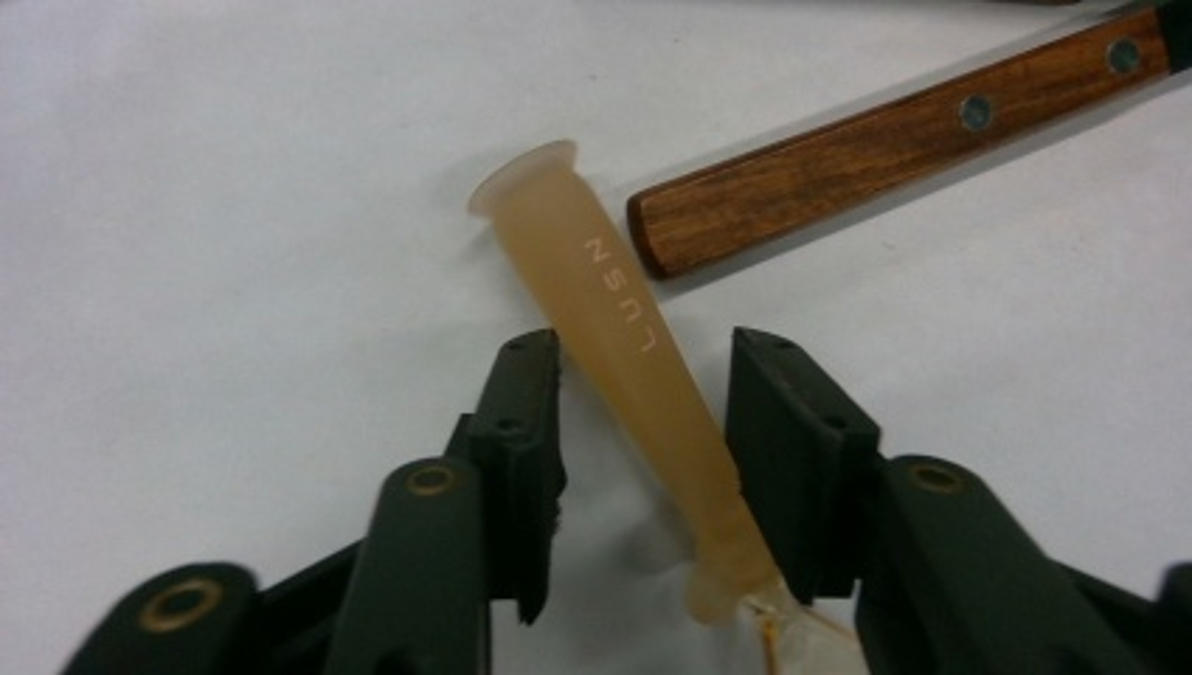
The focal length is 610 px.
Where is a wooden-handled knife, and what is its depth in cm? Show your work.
Position in the image: (760, 195)
Edge pixels: (903, 98), (931, 172)
Apparent size = √((931 - 903)² + (172 - 98)²) = 79 px
Actual size ≈ 1.4 cm
Distance = focal length · actual size / apparent size = 610 · 1.4 / 79 = 10.8 cm
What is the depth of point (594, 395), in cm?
10.4
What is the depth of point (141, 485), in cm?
10.8
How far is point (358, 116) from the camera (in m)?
0.11
